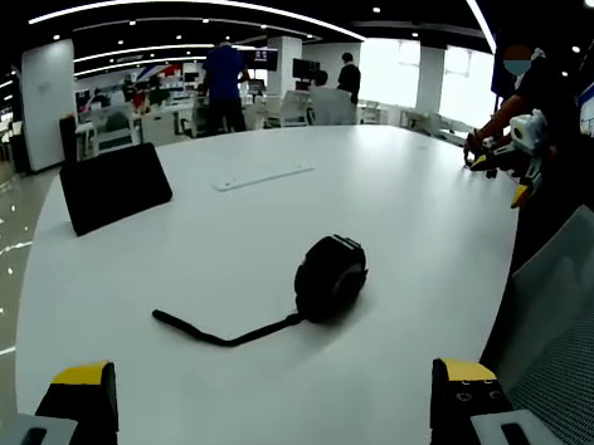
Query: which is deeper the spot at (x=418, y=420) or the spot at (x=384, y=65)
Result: The spot at (x=384, y=65)
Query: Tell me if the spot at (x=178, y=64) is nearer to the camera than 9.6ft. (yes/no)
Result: No
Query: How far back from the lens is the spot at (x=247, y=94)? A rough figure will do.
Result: Around 12ft
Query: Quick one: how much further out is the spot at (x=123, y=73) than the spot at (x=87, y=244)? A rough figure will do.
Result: Around 14ft
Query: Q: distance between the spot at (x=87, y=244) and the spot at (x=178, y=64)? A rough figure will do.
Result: Around 23ft
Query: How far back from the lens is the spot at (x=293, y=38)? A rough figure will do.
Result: Around 20ft
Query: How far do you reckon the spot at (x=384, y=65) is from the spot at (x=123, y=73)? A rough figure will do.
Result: Around 21ft
